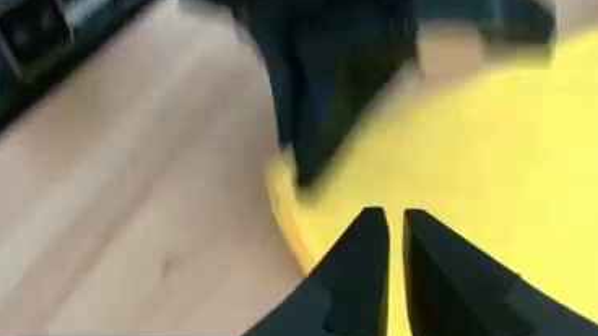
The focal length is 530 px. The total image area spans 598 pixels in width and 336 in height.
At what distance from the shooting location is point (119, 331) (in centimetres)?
23.2

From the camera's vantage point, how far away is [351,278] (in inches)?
2.97

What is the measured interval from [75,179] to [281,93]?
0.399 feet

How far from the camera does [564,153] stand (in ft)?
0.96

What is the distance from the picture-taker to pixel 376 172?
0.28 meters

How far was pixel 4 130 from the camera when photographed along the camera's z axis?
0.30m

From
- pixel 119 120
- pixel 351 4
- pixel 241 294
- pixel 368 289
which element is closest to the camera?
pixel 368 289

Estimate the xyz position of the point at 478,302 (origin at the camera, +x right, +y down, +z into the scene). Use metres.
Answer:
(0.023, 0.017, 0.067)

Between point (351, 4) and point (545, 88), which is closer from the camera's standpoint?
point (351, 4)

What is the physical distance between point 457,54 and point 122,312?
10.04 inches

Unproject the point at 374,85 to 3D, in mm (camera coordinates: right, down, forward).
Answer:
(34, -37, 231)

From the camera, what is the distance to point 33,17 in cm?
28.7

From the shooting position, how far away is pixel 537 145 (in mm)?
294

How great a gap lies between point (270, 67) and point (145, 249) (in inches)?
4.11

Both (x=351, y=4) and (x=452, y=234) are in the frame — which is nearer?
(x=452, y=234)

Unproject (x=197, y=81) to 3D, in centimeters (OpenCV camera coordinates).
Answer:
(-6.2, -5.3, 32.7)

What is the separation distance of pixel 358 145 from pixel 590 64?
0.18 m

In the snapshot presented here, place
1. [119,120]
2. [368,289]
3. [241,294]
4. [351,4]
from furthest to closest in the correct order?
[119,120]
[241,294]
[351,4]
[368,289]

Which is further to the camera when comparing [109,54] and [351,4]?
[109,54]

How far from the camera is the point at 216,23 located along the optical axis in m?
0.36

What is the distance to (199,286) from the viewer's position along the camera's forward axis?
0.808 ft

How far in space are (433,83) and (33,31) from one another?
23.2 centimetres

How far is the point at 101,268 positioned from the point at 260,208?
0.259 feet
